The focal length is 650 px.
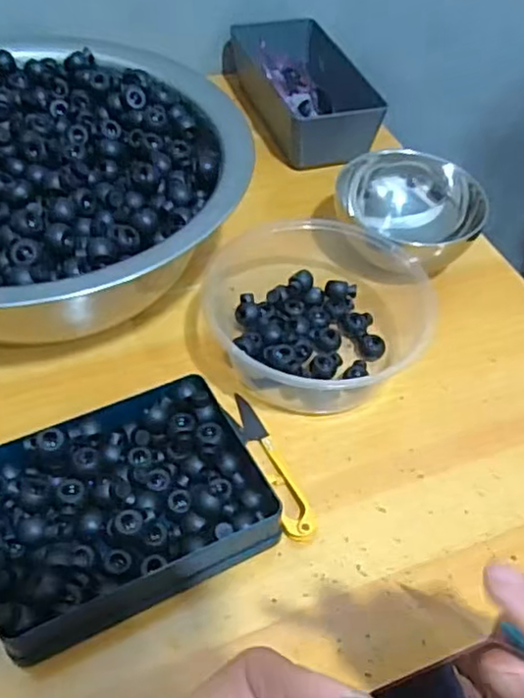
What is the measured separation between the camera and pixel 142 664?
0.303 m

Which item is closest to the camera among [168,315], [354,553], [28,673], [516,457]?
[28,673]

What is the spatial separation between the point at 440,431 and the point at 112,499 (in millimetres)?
205

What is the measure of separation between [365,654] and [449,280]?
0.288 m

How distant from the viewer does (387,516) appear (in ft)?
1.192

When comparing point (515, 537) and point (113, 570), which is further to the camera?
point (515, 537)

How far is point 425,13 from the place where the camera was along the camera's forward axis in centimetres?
73.8

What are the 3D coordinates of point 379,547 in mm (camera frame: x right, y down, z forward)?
(65, 110, 350)

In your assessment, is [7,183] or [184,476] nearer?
[184,476]

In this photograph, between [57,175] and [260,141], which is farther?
[260,141]

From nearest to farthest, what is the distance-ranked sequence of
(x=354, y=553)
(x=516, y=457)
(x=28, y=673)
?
(x=28, y=673) → (x=354, y=553) → (x=516, y=457)

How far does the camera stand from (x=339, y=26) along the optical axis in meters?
0.711

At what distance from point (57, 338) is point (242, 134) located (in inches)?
7.25

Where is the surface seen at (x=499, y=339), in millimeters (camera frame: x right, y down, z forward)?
(171, -7, 463)

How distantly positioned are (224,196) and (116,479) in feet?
0.591

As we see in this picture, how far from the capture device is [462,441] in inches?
15.77

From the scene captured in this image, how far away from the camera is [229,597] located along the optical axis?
0.326m

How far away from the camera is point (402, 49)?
0.752 metres

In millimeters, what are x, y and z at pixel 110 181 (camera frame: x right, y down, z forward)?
(-101, -111, 444)

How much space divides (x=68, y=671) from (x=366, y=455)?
201 mm

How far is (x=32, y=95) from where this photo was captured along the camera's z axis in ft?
1.588

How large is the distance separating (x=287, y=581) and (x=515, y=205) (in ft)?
2.712

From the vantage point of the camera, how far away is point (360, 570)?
340 mm
